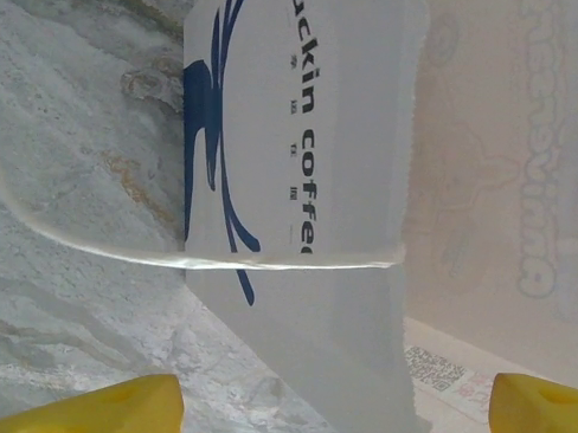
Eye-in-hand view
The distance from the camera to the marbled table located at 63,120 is 0.342 metres.
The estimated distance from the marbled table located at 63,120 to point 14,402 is 0.204 metres.
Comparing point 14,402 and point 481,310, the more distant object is point 14,402.
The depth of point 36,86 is 0.334 metres.
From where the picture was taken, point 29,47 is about 0.331 metres away.
